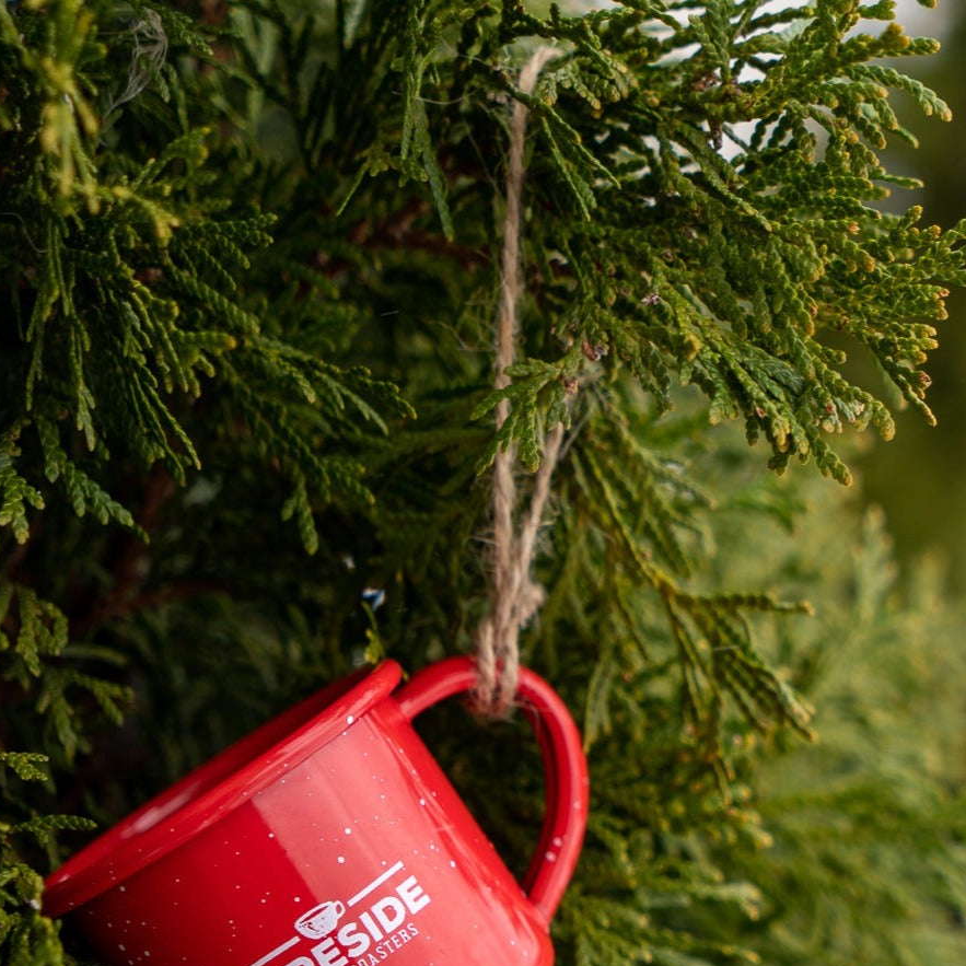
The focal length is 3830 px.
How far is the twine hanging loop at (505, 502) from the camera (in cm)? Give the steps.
Edges: (551, 45), (509, 713)
Actual size ~ 8.6 cm
Size in pixels = sqrt((551 - 509)**2 + (713 - 45)**2) = 669 px
Depth = focal length * actual size / size in pixels = 3830 * 8.6 / 669 = 49.2 cm
